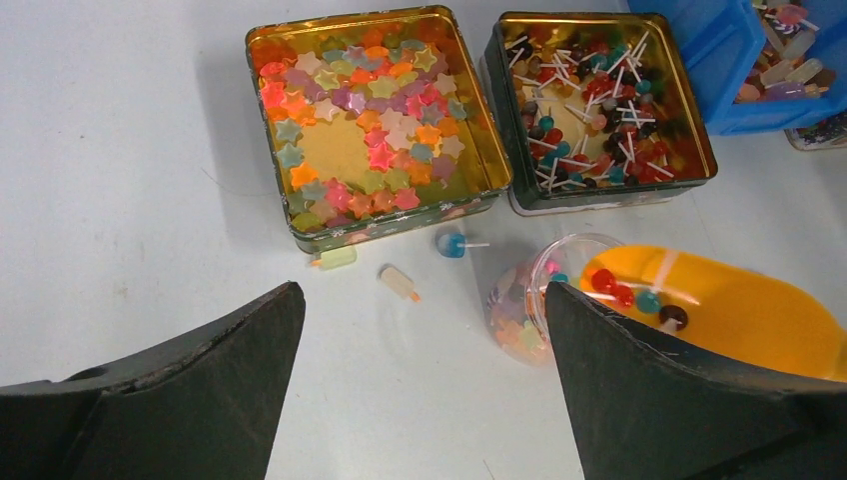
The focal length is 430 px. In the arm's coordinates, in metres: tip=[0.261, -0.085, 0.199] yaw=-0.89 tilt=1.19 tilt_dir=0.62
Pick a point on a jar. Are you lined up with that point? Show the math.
Jar: pixel (515, 317)
Going straight down, the gripper lands at: (383, 336)
Error right in the picture: about 0.097 m
Error up in the picture: about 0.014 m
Picture right, in the arm's axes = (cos(yaw), sin(yaw)) = (cos(-0.89), sin(-0.89)) = (0.629, -0.777)
Picture up, in the arm's axes = (-sin(yaw), cos(yaw)) = (0.777, 0.629)
Move = error right * picture right + error up * picture up = 0.097 * (0.629, -0.777) + 0.014 * (0.777, 0.629) = (0.072, -0.067) m
Goal = tip + move = (0.261, -0.085) + (0.072, -0.067) = (0.333, -0.152) m
Length of the move = sqrt(0.072^2 + (-0.067)^2) = 0.098 m
Lined up (within 0.02 m)? 0.098 >= 0.02, so no
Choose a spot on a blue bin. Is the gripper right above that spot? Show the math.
Blue bin: pixel (718, 34)
Going straight down, the gripper lands at: (383, 336)
Error right in the picture: about 0.265 m
Error up in the picture: about 0.243 m
Picture right, in the arm's axes = (cos(yaw), sin(yaw)) = (cos(-0.89), sin(-0.89)) = (0.629, -0.777)
Picture up, in the arm's axes = (-sin(yaw), cos(yaw)) = (0.777, 0.629)
Move = error right * picture right + error up * picture up = 0.265 * (0.629, -0.777) + 0.243 * (0.777, 0.629) = (0.355, -0.053) m
Goal = tip + move = (0.261, -0.085) + (0.355, -0.053) = (0.616, -0.138) m
Length of the move = sqrt(0.355^2 + (-0.053)^2) = 0.359 m
Lined up (within 0.02 m)? 0.359 >= 0.02, so no
